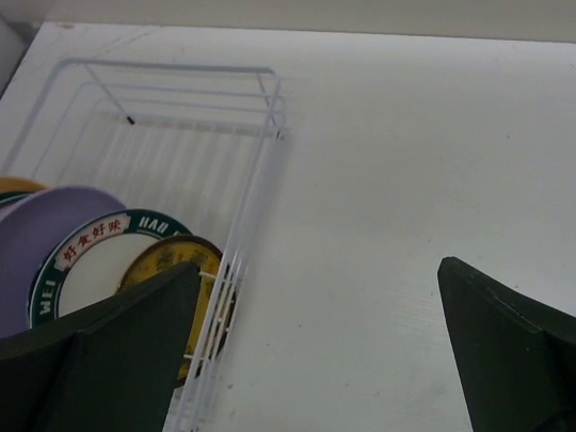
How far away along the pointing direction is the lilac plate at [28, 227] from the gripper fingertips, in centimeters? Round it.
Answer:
15 cm
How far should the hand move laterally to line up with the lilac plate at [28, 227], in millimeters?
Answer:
left: 261 mm
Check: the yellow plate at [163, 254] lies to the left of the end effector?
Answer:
yes
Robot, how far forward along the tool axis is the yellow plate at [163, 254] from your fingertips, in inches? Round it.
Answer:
6 in
